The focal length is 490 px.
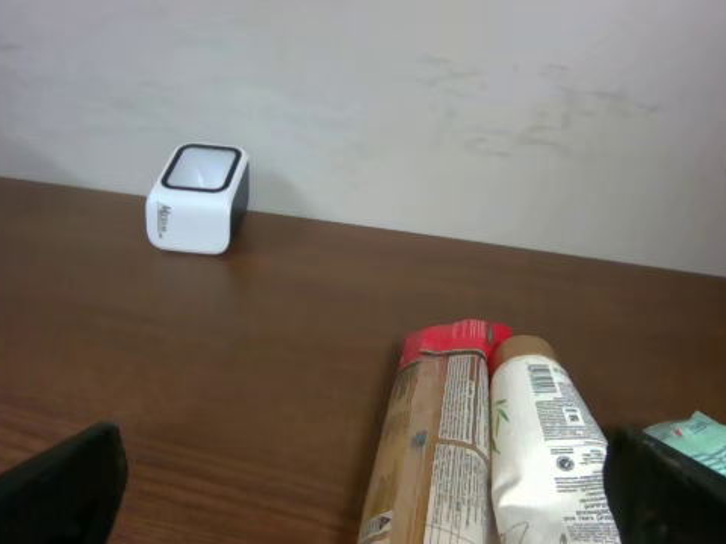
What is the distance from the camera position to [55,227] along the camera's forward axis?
0.57 meters

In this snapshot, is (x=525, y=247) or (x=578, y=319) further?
(x=525, y=247)

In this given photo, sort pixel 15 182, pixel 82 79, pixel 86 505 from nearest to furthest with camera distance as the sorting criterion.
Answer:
pixel 86 505 < pixel 82 79 < pixel 15 182

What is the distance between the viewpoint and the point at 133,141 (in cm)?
64.1

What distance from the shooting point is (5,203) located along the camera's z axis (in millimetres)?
615

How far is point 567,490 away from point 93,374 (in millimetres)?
325

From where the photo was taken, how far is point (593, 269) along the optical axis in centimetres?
58.9

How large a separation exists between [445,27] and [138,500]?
50.5 cm

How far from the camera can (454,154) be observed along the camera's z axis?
1.908 feet

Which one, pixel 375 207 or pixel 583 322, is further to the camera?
pixel 375 207

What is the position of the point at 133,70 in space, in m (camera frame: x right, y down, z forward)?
(-0.281, -0.247, 0.596)

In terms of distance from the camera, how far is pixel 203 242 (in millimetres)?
531

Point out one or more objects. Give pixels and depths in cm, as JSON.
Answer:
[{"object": "scanner", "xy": [198, 197], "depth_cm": 51.8}, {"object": "tube", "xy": [546, 445], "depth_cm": 23.9}, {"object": "tan packet", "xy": [436, 452], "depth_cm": 25.7}]

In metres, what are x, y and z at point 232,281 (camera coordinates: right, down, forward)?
(-0.131, 0.010, 0.494)

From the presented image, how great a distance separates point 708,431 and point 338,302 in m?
0.30

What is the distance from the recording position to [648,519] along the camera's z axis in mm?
82

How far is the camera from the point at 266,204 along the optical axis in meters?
0.65

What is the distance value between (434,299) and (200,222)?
260 mm
